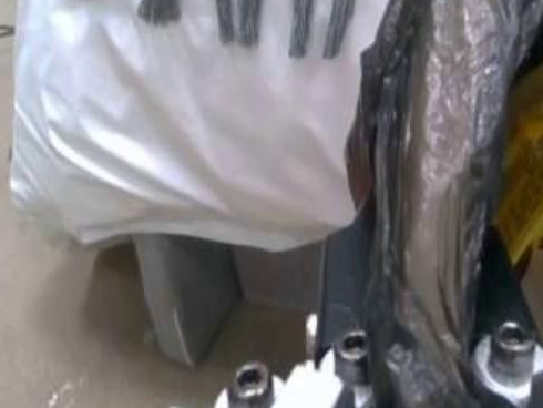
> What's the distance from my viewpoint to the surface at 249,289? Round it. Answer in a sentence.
I'd estimate 80 centimeters.
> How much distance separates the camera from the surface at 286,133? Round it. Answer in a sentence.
The depth is 47 centimeters.
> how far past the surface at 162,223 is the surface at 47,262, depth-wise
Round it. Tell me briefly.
32 centimeters more distance.
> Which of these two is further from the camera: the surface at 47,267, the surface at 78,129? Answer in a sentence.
It's the surface at 47,267.
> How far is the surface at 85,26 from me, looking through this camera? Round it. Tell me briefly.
Approximately 53 centimeters.
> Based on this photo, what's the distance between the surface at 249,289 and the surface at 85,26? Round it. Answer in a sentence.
My estimate is 37 centimeters.
